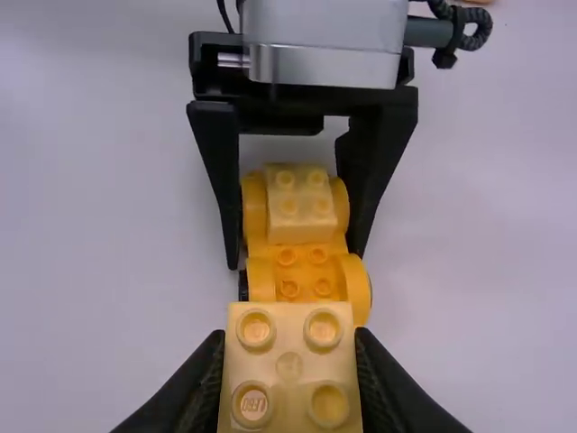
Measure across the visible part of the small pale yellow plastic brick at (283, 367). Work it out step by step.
True size ≈ 3.1 cm
Edge pixels: (224, 367), (355, 367)
Size in pixels = 355 − 224 = 131 px
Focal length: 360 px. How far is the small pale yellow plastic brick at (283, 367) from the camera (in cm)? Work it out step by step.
Distance from the camera = focal length × true size ÷ size in pixels = 360 × 3.1 ÷ 131 = 8.5 cm
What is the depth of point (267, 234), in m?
0.171
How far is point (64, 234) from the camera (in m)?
0.183
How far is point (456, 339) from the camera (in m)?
0.185
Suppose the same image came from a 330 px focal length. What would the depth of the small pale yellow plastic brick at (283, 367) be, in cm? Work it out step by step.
Distance from the camera = focal length × true size ÷ size in pixels = 330 × 3.1 ÷ 131 = 7.8 cm
